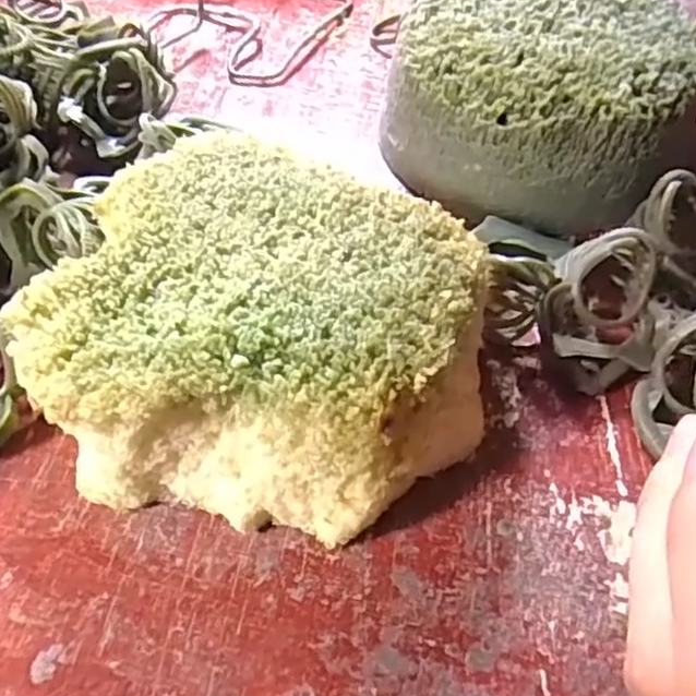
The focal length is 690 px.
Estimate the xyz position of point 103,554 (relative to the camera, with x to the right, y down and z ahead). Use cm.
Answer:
(-6.1, 5.1, 17.2)

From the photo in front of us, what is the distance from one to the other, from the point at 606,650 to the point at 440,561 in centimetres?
4.1

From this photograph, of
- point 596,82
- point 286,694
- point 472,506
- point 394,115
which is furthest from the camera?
point 394,115

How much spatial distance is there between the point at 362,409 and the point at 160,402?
0.144ft

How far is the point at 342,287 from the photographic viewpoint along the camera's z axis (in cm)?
16.6

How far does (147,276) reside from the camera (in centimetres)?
17.1

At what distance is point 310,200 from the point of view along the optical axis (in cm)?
18.5

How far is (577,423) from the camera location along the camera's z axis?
19.1cm

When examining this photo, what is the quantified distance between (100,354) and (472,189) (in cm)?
13.4

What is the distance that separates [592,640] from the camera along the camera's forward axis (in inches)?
6.22

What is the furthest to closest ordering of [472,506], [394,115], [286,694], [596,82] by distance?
[394,115] > [596,82] > [472,506] > [286,694]

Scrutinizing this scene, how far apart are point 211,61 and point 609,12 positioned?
16.2 cm

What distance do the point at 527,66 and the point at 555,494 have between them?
13.0 cm

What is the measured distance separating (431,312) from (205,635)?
0.301ft

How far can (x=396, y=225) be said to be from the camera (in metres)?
0.178

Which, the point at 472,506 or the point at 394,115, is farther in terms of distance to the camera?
the point at 394,115

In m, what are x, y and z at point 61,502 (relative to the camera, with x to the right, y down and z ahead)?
(-0.075, 0.040, 0.180)

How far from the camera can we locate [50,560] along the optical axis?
17.1cm

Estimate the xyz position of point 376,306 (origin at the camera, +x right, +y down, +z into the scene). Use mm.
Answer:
(7, -10, 163)

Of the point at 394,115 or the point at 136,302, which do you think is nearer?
the point at 136,302

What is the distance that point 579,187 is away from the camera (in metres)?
0.219

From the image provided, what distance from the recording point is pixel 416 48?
0.227m

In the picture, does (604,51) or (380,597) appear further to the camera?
(604,51)
